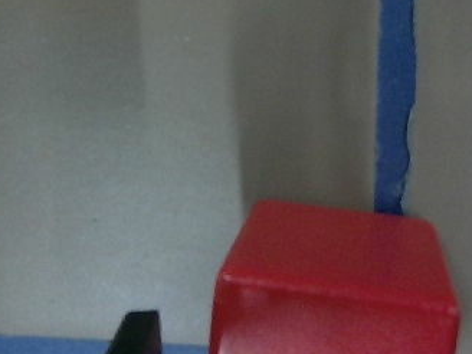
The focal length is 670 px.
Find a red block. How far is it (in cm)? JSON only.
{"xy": [336, 311], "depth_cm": 13.4}
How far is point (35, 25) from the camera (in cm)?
18.1
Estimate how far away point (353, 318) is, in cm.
13.4
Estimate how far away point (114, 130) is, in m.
0.183
